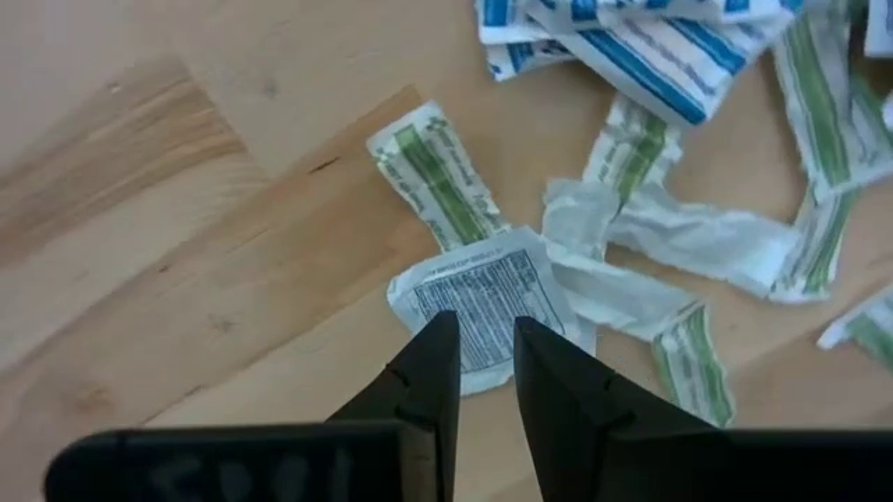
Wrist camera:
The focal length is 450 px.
Q1. Viewing this photo on a small screen that starts at the top and scrolls down, which of the green-striped packet @ (416, 151) or the white printed packet @ (489, 280) comes into view first?
A1. The green-striped packet.

Q2. Suppose the picture is drawn on a screen starting at its top row. Which shows up first, the white printed packet @ (489, 280) or the green-striped packet @ (416, 151)?
A2. The green-striped packet.

